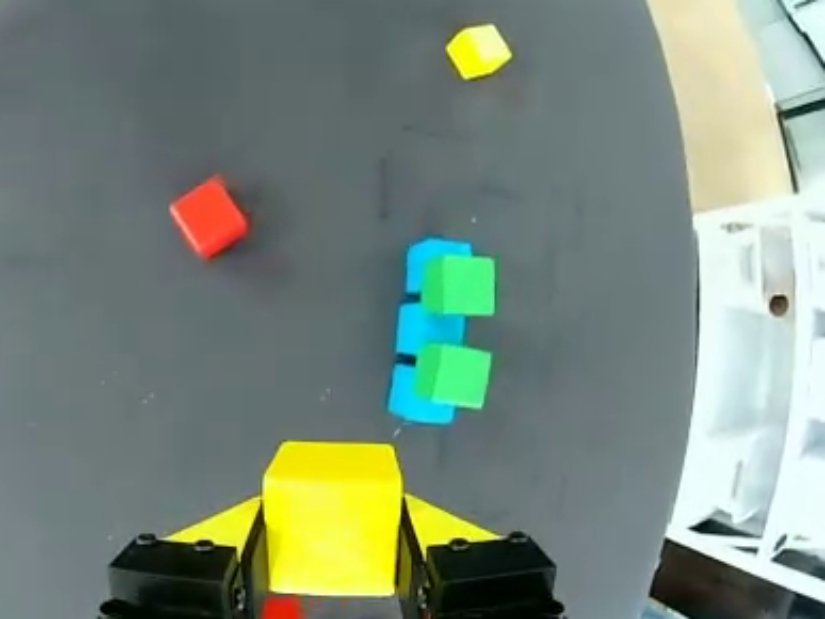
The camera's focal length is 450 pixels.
Q1. State whether the yellow cube near (x=478, y=50) lies to the right or left of the red cube near (x=209, y=216) as seen in the image.
A1. Right

Q2. Is the red cube near (x=209, y=216) found to the left or right of the green cube near (x=450, y=374) in this wrist-cam image?
A2. Left

Q3. Is the measured width of the green cube near (x=450, y=374) above 2 cm? True or false?
A3. True

Q4. On the screen, to get to the yellow cube near (x=478, y=50), which vertical direction does the red cube near (x=209, y=216) need to take?
A4. Up

